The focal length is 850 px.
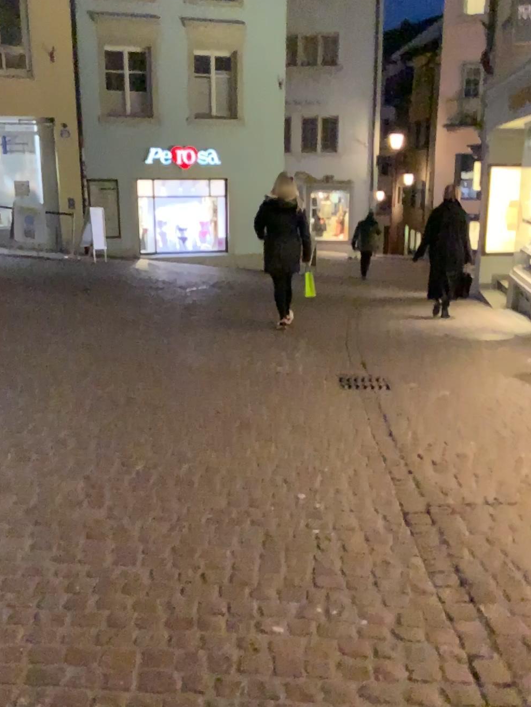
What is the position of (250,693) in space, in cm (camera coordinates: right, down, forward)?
(-4, 90, 222)

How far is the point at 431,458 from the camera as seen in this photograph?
4235mm

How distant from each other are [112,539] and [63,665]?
849mm

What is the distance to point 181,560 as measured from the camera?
9.83ft

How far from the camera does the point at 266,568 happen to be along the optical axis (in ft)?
9.74

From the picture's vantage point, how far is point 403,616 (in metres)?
2.67

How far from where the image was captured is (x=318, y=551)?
312 cm

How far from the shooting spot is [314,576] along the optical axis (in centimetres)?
293

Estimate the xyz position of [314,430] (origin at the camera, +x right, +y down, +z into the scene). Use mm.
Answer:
(274, 430, 4704)

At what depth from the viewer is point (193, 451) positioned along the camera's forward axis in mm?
4240

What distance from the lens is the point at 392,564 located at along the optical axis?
304cm

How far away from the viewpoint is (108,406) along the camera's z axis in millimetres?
4963

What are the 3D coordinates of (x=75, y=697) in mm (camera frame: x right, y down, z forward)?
(-488, 887, 2153)
